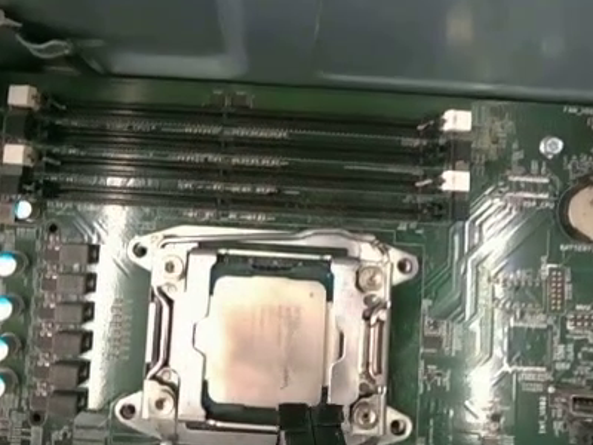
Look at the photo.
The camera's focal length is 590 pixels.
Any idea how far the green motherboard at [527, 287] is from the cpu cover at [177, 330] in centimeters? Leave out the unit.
12.4
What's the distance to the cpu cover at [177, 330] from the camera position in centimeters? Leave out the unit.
20.1
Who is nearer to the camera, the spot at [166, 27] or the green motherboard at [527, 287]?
spot at [166, 27]
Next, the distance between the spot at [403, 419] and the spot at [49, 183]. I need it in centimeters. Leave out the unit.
14.8
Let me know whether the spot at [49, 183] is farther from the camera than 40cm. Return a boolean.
False
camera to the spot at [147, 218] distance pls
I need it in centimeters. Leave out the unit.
20.8
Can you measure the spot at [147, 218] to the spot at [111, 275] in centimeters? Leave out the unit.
2.3
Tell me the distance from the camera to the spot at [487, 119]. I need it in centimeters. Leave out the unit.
21.6
